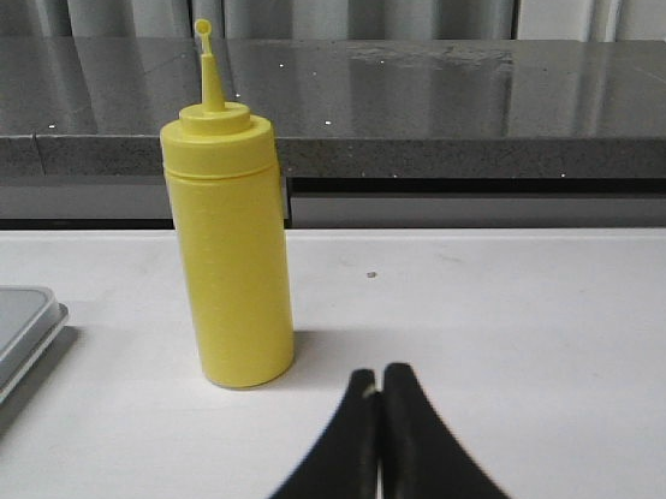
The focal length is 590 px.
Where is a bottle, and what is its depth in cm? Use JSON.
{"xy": [220, 160], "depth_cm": 31.0}
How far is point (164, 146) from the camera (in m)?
0.316
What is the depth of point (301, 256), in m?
0.541
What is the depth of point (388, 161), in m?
0.556
